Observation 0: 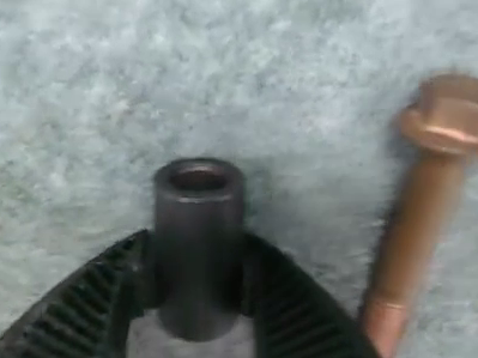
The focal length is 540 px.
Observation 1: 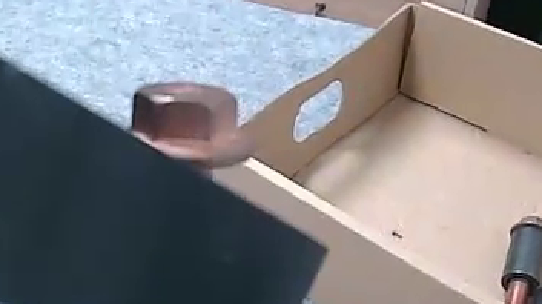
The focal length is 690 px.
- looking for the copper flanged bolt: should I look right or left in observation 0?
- Right
